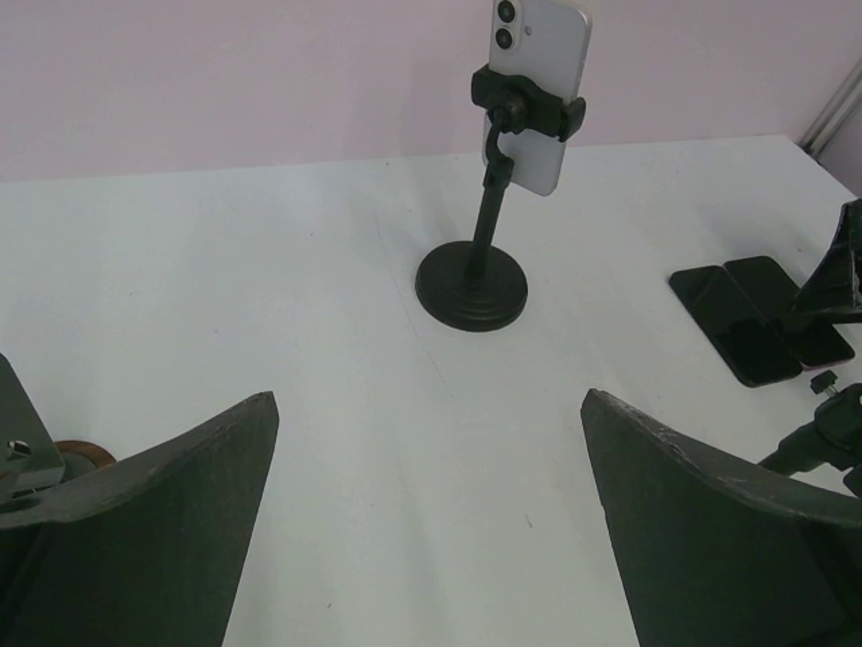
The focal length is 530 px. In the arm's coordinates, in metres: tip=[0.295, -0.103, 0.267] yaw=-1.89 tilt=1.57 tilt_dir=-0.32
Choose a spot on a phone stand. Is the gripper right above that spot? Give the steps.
Phone stand: at (472, 286)
Where the gripper would land: (393, 599)
Gap right in the picture: about 0.063 m
Gap up in the picture: about 0.275 m
Picture right, in the arm's axes = (cos(yaw), sin(yaw)) = (cos(-1.89), sin(-1.89)) = (-0.314, -0.949)
Picture up, in the arm's axes = (-sin(yaw), cos(yaw)) = (0.949, -0.314)
Move = gap right * picture right + gap up * picture up = 0.063 * (-0.314, -0.949) + 0.275 * (0.949, -0.314) = (0.241, -0.146) m
Goal = tip + move = (0.295, -0.103) + (0.241, -0.146) = (0.536, -0.249) m
Length of the move = sqrt(0.241^2 + (-0.146)^2) = 0.282 m
Lined up (within 0.02 m)? 0.282 >= 0.02, so no
